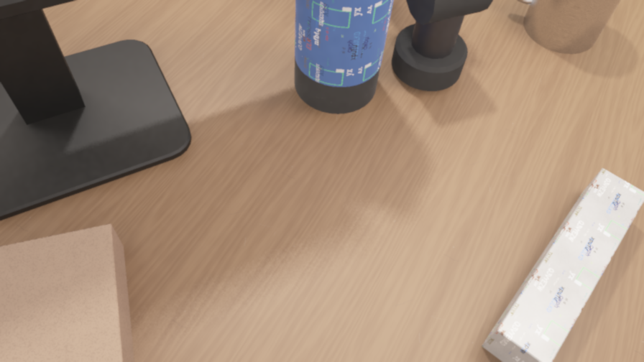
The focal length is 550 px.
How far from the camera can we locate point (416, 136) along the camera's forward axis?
0.553 m

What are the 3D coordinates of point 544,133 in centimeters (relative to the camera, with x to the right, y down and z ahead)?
(22.8, -4.8, 56.4)

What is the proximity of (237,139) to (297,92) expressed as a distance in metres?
0.086

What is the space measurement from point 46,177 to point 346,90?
286 mm

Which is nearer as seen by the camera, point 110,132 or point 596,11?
point 110,132

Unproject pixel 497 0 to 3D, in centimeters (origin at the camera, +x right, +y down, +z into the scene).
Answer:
(21.7, -22.4, 68.0)

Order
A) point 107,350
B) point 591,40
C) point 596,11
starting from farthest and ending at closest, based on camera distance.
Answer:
1. point 591,40
2. point 596,11
3. point 107,350

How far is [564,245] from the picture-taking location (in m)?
0.447

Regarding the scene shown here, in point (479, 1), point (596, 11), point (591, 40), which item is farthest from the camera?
point (591, 40)

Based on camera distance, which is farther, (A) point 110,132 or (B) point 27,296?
(A) point 110,132

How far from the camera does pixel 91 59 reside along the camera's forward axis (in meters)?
0.574

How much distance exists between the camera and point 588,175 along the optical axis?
537mm

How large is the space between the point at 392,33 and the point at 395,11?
0.039m

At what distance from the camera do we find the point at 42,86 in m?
0.497

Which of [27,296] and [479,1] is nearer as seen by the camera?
[27,296]

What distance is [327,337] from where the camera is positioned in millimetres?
435

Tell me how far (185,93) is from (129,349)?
0.884 ft

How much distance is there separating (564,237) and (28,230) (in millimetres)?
452

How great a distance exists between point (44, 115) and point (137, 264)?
0.601 feet

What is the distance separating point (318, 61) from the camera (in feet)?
1.672

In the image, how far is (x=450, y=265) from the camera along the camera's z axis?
475 millimetres

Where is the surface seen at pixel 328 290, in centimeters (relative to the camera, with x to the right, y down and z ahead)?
(0.6, 9.1, 45.6)

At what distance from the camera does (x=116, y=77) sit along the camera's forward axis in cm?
56.2
